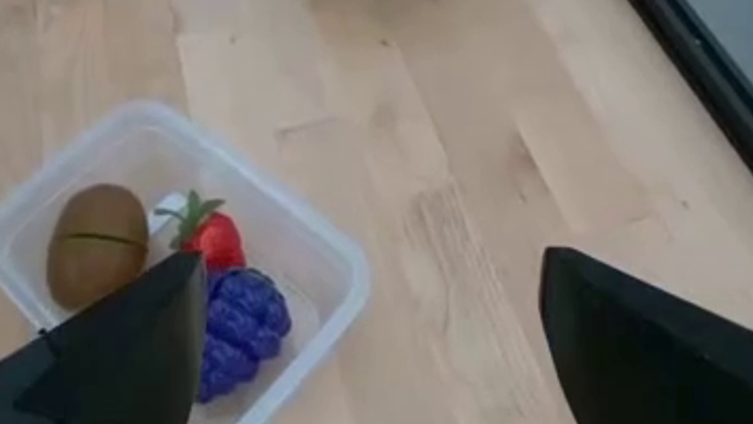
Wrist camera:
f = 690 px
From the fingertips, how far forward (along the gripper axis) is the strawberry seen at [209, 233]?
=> About 21.9 centimetres.
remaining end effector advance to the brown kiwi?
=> 20.2 centimetres ahead.
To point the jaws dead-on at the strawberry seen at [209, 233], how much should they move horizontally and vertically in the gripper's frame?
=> Move the gripper 5.9 centimetres left and 10.2 centimetres down.
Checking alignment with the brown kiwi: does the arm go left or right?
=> From what I can see, left.
